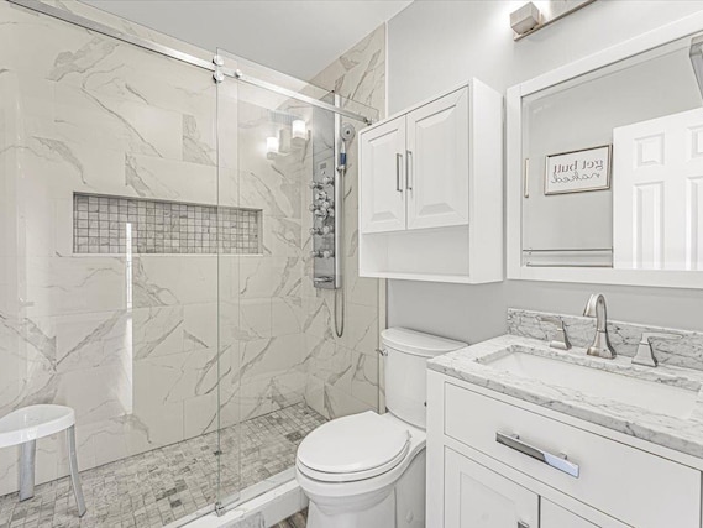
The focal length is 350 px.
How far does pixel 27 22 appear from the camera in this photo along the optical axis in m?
1.67

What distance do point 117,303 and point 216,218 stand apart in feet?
2.42

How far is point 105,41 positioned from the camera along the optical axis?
6.15 ft

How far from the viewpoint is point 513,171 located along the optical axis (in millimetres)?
1411

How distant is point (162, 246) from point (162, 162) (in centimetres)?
51

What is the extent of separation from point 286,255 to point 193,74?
4.30ft

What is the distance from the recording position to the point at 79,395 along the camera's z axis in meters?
1.83

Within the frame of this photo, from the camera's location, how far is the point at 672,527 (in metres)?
0.67

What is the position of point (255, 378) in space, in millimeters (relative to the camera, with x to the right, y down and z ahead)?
(-518, 614, 1872)

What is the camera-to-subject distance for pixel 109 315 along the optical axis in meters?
1.93

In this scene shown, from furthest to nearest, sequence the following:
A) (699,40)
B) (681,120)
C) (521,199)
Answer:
1. (521,199)
2. (681,120)
3. (699,40)

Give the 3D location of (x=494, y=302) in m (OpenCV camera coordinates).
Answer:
(0.59, 0.16, 1.50)

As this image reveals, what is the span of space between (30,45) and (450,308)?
2.41 m

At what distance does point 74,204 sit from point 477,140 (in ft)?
6.71

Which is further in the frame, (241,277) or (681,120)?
(241,277)

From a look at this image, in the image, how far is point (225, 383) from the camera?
186 cm

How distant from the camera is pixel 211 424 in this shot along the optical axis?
2.16 meters

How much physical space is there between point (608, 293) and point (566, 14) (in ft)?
3.21

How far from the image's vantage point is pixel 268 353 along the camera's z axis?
6.31ft

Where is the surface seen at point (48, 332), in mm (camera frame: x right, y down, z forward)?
(-1553, 348, 1744)

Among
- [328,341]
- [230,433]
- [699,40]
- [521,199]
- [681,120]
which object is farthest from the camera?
[328,341]

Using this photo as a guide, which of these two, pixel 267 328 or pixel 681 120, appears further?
pixel 267 328
